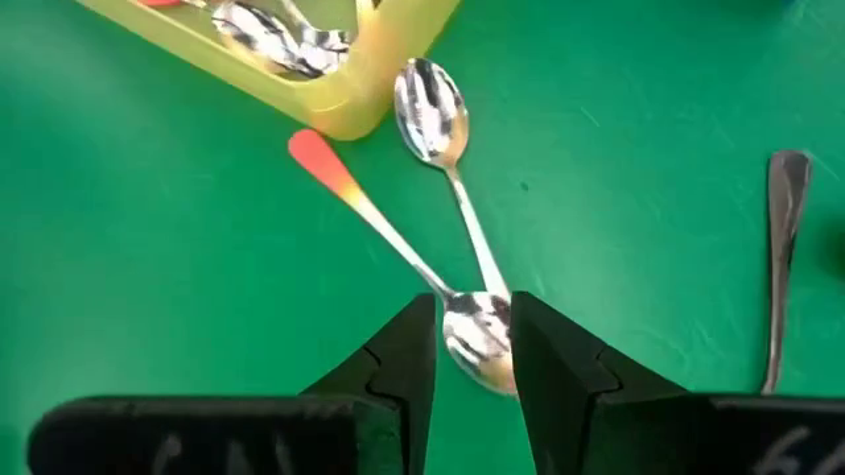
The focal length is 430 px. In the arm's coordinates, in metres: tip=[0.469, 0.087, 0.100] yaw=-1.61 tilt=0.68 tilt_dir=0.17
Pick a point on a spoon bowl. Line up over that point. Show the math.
Spoon bowl: pixel (478, 335)
Where the gripper would land: (480, 336)
Gap right in the image: about -0.001 m
Gap up in the image: about 0.001 m
Image right, in the arm's axes = (cos(yaw), sin(yaw)) = (cos(-1.61), sin(-1.61)) = (-0.039, -0.999)
Image up, in the arm's axes = (-sin(yaw), cos(yaw)) = (0.999, -0.039)
Move = gap right * image right + gap up * image up = -0.001 * (-0.039, -0.999) + 0.001 * (0.999, -0.039) = (0.001, 0.001) m
Target = tip + move = (0.469, 0.087) + (0.001, 0.001) = (0.470, 0.088) m
Length of the move = sqrt(0.001^2 + 0.001^2) = 0.001 m
Already lined up (within 0.02 m)? 0.001 < 0.02, so yes
